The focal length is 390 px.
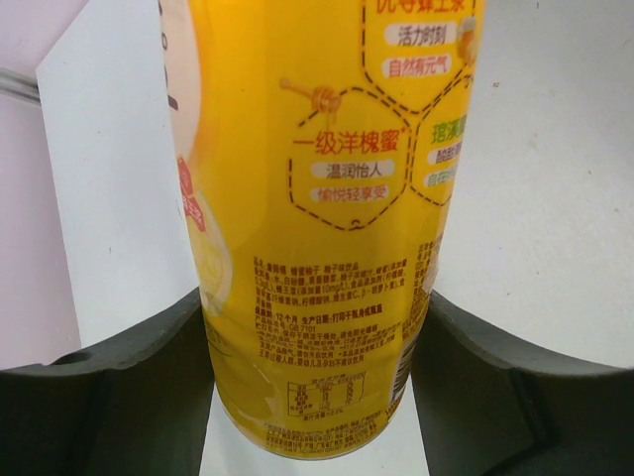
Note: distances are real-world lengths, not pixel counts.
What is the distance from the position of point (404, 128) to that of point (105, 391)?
2.69 inches

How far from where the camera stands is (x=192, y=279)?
42.3 cm

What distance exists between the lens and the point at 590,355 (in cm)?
23.9

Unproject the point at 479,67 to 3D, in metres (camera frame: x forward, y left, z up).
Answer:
(0.283, -0.117, 0.127)

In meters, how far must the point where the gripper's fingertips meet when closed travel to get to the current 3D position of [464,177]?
0.184

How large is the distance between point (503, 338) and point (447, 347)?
14 mm

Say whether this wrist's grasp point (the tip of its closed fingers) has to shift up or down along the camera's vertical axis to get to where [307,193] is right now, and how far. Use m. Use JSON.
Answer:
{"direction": "up", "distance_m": 0.026}

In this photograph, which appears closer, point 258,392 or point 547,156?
point 258,392

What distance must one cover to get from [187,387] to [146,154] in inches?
17.42

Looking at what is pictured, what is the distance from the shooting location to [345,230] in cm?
7.3

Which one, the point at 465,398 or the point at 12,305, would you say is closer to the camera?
the point at 465,398

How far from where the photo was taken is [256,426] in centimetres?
10.6

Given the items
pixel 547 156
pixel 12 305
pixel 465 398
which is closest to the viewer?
pixel 465 398

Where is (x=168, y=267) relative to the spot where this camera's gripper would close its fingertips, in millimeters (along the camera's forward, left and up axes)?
(296, 173, -12)

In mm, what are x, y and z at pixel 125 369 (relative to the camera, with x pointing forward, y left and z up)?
(72, 37, -24)

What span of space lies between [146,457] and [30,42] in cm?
77.5

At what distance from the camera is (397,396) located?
113mm

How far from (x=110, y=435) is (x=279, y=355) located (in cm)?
3.6

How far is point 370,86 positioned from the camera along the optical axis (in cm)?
6.2

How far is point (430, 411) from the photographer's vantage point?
11.4cm

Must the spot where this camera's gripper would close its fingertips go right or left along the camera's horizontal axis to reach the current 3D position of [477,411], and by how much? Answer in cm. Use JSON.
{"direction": "right", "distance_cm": 3.5}

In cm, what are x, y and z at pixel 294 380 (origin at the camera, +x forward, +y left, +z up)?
(9.2, 0.6, -3.3)

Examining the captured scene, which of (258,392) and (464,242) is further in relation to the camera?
(464,242)

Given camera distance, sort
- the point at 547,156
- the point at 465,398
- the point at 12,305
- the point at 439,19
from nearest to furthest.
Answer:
the point at 439,19
the point at 465,398
the point at 547,156
the point at 12,305

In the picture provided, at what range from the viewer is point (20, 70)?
0.654 m

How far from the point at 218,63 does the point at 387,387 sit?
86mm

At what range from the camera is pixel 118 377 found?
0.070 meters
